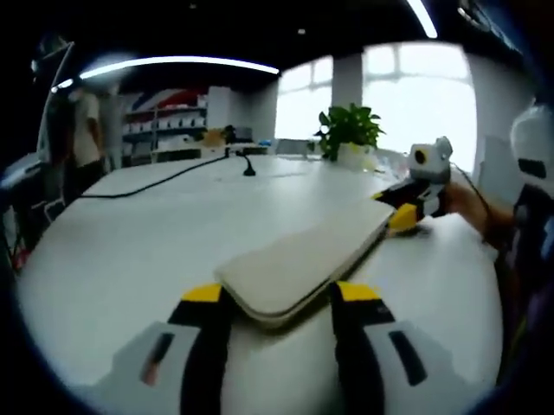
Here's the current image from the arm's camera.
distance from camera to pixel (422, 173) (cm) = 23.2
Euclidean distance pixel (231, 233) to the desk at (156, 233) (cm) = 9.7
farther of pixel (273, 307) and the desk at (156, 233) = desk at (156, 233)
foreground pick, pixel (145, 99) vs pixel (231, 233) = pixel (231, 233)
pixel (238, 162) depth estimate (cm) = 79.2
pixel (160, 138) distance from viewpoint (cm) = 355.8
